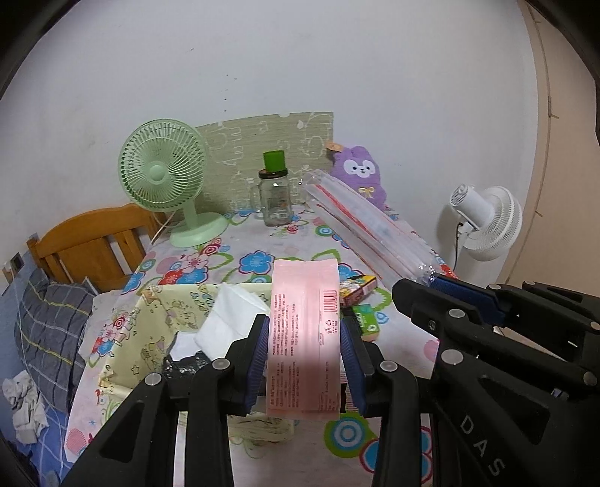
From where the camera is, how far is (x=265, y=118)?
0.55 metres

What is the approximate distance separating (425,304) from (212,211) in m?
0.71

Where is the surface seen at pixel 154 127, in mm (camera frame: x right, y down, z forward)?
(-296, -270, 334)

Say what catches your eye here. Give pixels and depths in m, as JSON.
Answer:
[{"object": "green cap", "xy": [273, 162], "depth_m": 0.503}, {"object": "flowered tablecloth", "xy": [255, 262], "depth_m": 0.462}, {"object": "flat pink pack", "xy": [300, 292], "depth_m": 0.128}, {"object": "green desk fan", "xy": [165, 172], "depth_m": 0.387}, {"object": "pale yellow fabric box", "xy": [150, 330], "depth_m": 0.245}]

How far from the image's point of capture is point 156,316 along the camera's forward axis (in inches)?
10.29

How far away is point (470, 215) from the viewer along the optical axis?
608 millimetres

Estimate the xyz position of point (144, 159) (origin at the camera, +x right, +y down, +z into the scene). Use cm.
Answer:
(-32.1, -20.8, 35.5)

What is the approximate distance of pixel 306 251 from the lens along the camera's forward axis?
486mm

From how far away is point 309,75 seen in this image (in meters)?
0.49

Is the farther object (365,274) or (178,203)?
(178,203)

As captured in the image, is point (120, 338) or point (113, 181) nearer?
point (120, 338)

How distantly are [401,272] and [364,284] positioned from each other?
0.22m

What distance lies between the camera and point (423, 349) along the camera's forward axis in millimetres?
272

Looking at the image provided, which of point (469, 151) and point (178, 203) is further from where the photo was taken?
point (469, 151)

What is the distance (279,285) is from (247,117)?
602 millimetres

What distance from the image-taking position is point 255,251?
497 mm

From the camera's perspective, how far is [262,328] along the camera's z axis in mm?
107

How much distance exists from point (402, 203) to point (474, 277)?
0.75 metres
